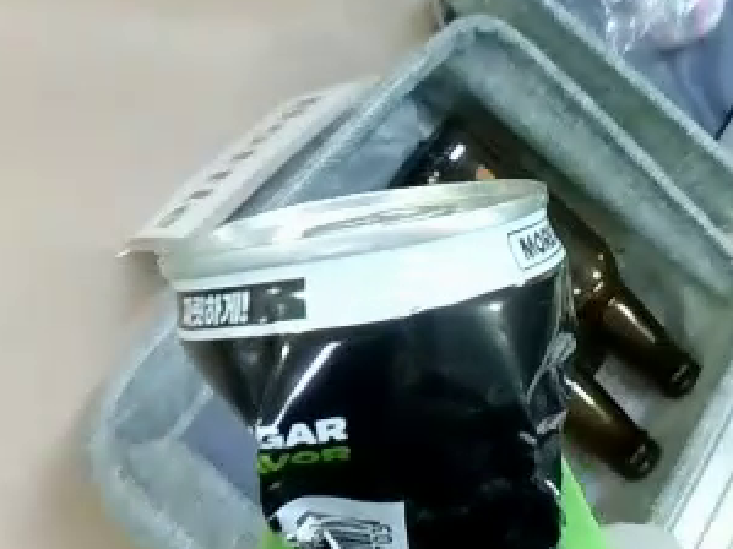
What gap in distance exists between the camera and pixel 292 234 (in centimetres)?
11.1

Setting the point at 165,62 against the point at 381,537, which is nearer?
the point at 381,537

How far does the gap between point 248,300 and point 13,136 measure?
33.4 centimetres

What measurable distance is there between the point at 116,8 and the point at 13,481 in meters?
0.24

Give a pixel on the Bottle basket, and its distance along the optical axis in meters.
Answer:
(341, 150), 0.373 meters

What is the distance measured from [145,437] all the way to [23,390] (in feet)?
0.20

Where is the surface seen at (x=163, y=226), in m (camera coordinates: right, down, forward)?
(-0.090, -0.021, 0.388)

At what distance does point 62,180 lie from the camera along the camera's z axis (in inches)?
15.82

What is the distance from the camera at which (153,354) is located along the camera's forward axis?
0.32 meters

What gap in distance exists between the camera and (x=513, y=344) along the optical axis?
0.355 ft

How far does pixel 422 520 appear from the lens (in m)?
0.11

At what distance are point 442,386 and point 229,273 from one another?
0.099 ft

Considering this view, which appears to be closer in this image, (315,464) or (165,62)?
(315,464)

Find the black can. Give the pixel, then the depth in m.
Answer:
[405, 481], 0.110 m

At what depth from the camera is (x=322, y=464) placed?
11.0cm

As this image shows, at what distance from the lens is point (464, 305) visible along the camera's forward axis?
0.11m

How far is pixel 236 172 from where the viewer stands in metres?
0.38

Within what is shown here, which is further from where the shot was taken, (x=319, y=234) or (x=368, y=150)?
(x=368, y=150)

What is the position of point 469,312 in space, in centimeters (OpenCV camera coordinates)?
(1.2, 0.5, 10.6)
